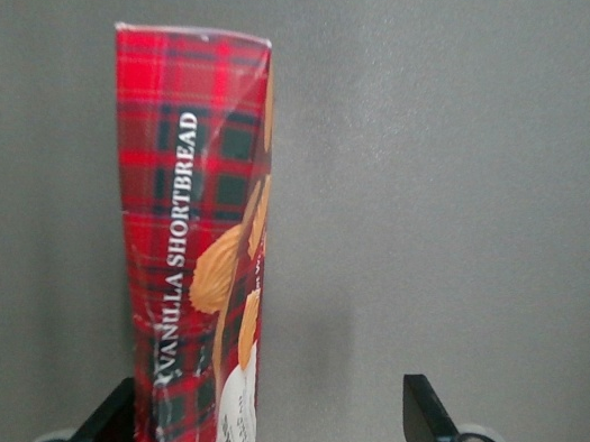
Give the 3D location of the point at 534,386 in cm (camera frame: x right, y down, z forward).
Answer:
(14.1, 9.8, 24.8)

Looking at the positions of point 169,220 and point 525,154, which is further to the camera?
point 525,154

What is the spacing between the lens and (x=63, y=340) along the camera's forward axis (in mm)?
226

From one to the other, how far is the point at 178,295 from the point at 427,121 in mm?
166

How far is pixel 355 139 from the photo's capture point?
8.97 inches

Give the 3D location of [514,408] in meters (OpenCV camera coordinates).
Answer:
(0.130, 0.111, 0.249)

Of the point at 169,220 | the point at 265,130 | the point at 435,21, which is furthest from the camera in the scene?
the point at 435,21

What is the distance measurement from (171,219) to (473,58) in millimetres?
188

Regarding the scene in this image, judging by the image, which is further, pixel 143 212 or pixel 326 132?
pixel 326 132

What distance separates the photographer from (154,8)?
0.706 ft

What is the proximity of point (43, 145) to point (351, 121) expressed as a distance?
15.3 centimetres

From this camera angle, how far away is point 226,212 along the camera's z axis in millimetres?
125

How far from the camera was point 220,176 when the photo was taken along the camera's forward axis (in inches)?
4.83

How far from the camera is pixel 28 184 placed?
0.716ft

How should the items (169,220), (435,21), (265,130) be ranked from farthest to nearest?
(435,21) → (265,130) → (169,220)

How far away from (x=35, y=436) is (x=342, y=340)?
0.565 ft

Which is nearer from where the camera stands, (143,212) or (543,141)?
(143,212)

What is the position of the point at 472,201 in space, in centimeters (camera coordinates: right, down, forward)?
(9.7, -1.1, 23.5)

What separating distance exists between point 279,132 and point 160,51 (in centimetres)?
11.1

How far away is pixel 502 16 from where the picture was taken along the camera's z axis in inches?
8.96

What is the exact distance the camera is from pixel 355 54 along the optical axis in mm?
224

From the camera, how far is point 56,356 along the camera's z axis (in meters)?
0.227

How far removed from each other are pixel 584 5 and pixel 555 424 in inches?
9.34
